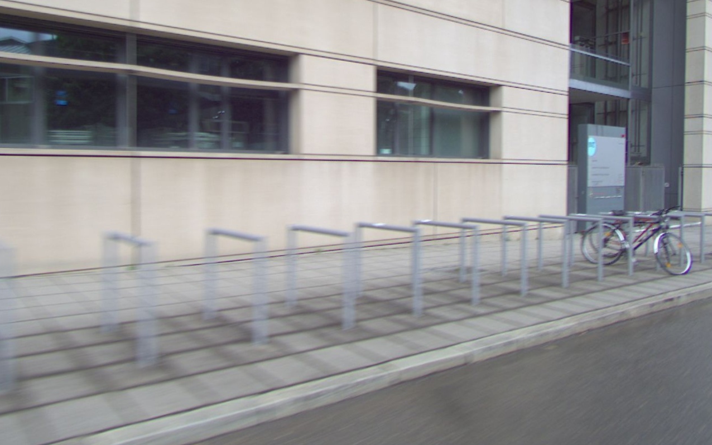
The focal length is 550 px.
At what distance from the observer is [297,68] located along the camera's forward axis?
31.5 feet

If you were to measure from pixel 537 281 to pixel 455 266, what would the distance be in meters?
1.40

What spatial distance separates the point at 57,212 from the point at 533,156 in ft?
37.2

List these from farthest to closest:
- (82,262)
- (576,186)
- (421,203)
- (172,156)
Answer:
1. (576,186)
2. (421,203)
3. (172,156)
4. (82,262)

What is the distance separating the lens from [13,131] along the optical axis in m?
7.03

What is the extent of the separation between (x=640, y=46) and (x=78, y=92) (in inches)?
976

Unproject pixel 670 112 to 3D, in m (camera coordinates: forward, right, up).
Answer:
(24.69, 12.95, 4.47)

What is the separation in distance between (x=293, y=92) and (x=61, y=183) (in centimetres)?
429

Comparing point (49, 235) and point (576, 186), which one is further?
point (576, 186)

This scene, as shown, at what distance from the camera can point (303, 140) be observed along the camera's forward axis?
966 centimetres

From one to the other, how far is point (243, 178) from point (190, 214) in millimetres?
1081

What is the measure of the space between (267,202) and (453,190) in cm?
487

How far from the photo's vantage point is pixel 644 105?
2542cm

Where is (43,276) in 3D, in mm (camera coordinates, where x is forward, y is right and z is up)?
(6754, -4027, -684)

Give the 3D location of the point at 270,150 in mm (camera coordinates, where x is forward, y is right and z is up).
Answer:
(9828, -1552, 1253)

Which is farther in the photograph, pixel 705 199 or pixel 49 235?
pixel 705 199

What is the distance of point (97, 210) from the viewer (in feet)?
24.1

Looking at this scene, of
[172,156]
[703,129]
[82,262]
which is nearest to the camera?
[82,262]

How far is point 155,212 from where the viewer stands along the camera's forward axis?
7923 mm

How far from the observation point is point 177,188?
8134 mm

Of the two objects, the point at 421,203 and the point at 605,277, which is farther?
the point at 421,203

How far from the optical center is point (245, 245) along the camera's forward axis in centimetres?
900

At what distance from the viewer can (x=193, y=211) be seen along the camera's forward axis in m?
8.34
